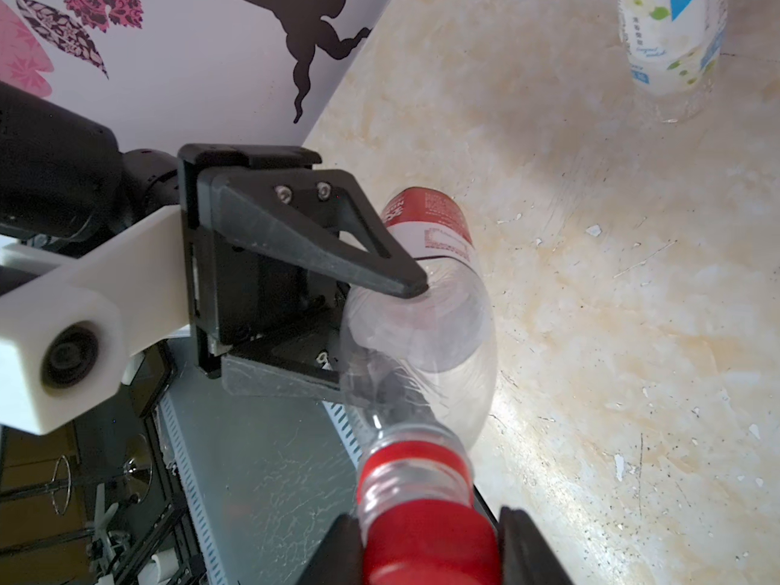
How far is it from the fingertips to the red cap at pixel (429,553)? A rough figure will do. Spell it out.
Sixteen millimetres
